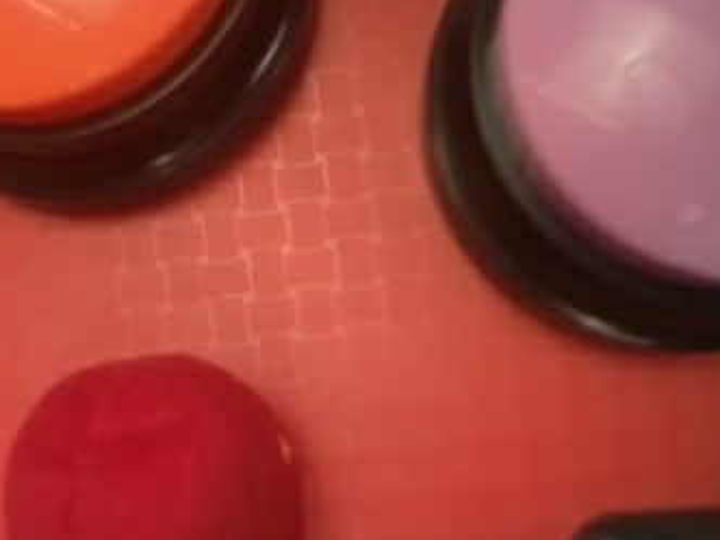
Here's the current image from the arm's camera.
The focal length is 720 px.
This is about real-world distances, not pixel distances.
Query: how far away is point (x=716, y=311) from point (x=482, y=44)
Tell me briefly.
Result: About 2.2 inches apart.
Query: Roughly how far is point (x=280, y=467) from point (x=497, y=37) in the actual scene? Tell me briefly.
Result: That's roughly 2.8 inches.
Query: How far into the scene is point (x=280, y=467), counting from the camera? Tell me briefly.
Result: Maybe 4.2 inches.
